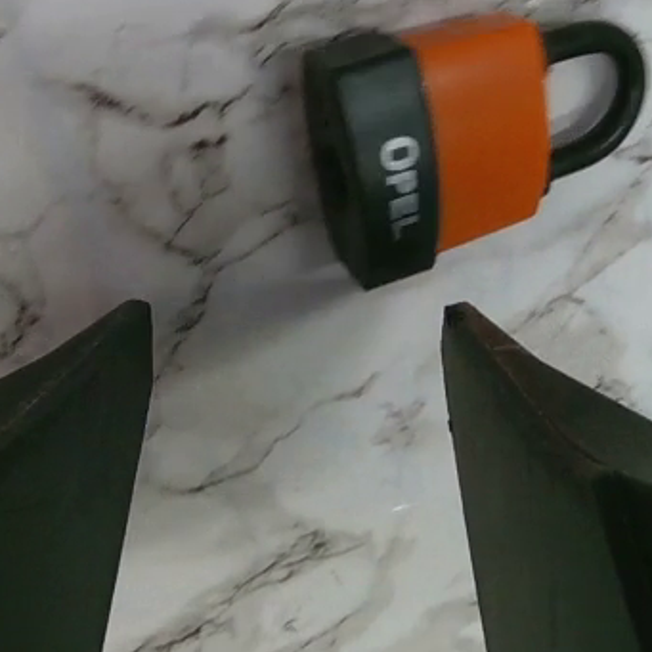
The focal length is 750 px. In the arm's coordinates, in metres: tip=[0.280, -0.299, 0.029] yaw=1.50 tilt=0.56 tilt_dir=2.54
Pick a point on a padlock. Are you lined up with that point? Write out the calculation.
Padlock: pixel (429, 117)
Where the gripper would land: (280, 289)
Gap right in the image ≈ 0.021 m
Gap up in the image ≈ 0.043 m
Image right, in the arm's axes = (cos(yaw), sin(yaw)) = (cos(1.50), sin(1.50)) = (0.071, 0.997)
Image up, in the arm's axes = (-sin(yaw), cos(yaw)) = (-0.997, 0.071)
Move = gap right × image right + gap up × image up = 0.021 × (0.071, 0.997) + 0.043 × (-0.997, 0.071) = (-0.041, 0.024) m
New position = tip + move = (0.280, -0.299) + (-0.041, 0.024) = (0.239, -0.275) m
Distance to move = √((-0.041)² + 0.024²) = 0.048 m
Lined up (within 0.02 m)? 0.048 ≥ 0.02, so no
